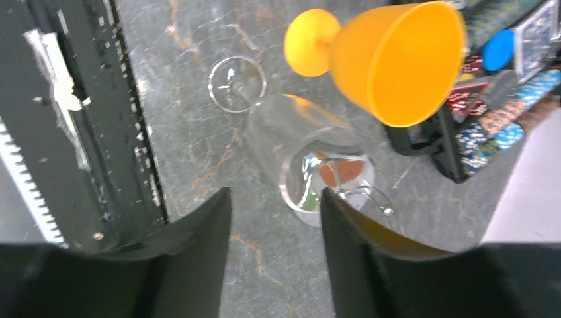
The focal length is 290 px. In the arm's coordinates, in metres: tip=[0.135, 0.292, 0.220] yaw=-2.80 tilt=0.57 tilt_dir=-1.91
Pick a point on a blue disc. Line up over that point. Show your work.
Blue disc: pixel (497, 53)
Spot straight below the gripper: (208, 99)
Offset right in the picture ≈ 0.362 m
Offset up in the picture ≈ 0.044 m
Picture right, in the arm's axes = (cos(yaw), sin(yaw)) = (cos(-2.80), sin(-2.80)) = (-0.942, -0.335)
Picture up, in the arm's axes = (-sin(yaw), cos(yaw)) = (0.335, -0.942)
Move = offset right × picture right + offset up × picture up = 0.362 × (-0.942, -0.335) + 0.044 × (0.335, -0.942) = (-0.326, -0.163) m
Target = tip + move = (0.135, 0.292) + (-0.326, -0.163) = (-0.191, 0.129) m
Distance to move = √((-0.326)² + (-0.163)²) = 0.364 m
Lined up before moving (within 0.02 m)? 0.364 ≥ 0.02, so no
